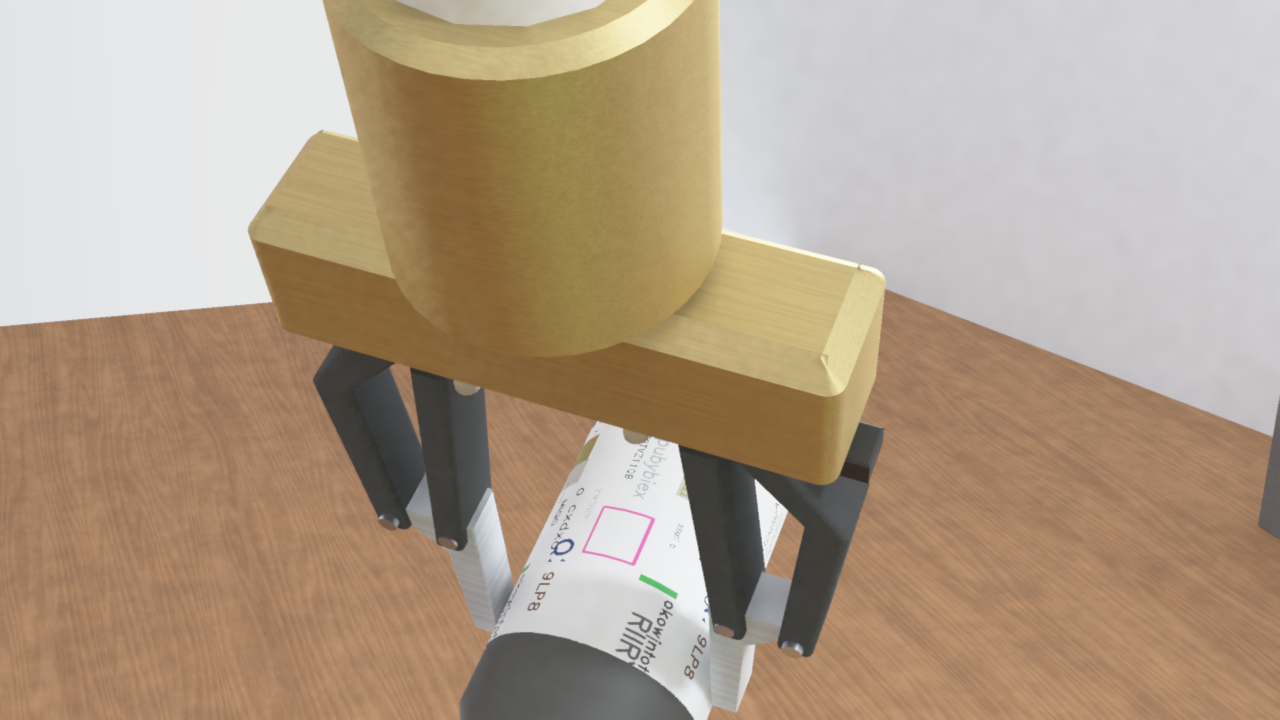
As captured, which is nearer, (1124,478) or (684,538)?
(684,538)

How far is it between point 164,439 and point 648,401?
312.3 cm

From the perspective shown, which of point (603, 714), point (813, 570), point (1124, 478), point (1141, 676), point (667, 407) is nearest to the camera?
point (667, 407)

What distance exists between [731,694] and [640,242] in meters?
0.166

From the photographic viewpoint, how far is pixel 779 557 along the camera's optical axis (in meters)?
2.854

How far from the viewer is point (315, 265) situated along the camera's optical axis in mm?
294

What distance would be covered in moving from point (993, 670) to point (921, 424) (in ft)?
3.186

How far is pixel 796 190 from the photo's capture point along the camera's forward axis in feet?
14.763

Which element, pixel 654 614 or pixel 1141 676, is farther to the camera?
pixel 1141 676

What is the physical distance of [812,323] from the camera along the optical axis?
0.272 metres

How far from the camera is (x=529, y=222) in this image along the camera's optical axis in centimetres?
24.1

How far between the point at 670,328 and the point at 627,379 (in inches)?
0.61

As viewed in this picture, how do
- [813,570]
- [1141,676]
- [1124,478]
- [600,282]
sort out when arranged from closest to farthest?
[600,282], [813,570], [1141,676], [1124,478]

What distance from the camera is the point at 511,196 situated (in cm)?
23.7

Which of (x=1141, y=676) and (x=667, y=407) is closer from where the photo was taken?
(x=667, y=407)

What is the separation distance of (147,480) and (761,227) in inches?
82.23

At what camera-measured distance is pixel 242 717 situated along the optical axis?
2352 millimetres

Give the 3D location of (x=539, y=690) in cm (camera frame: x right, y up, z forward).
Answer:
(-2.2, -7.3, 36.9)

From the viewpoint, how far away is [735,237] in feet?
0.931

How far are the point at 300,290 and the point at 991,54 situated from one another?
3711mm

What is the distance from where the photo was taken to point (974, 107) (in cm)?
391.7

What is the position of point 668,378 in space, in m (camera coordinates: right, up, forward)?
(0.005, -0.003, 0.281)

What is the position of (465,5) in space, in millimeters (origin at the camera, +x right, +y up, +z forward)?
(-23, 47, 219)
